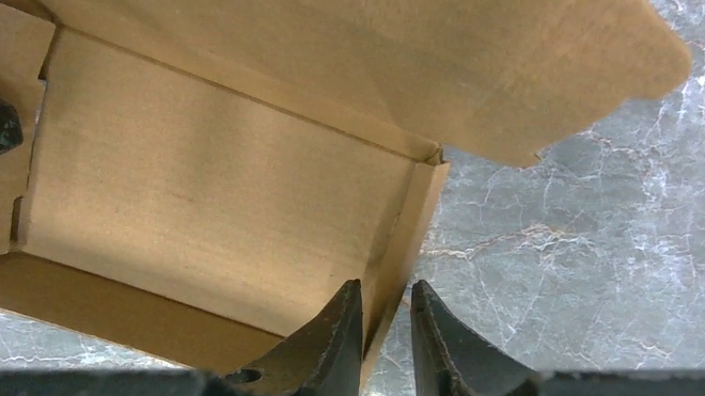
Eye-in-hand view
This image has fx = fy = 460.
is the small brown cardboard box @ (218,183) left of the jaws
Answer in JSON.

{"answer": true}

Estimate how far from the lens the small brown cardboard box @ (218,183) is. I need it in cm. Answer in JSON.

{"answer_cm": 15.4}

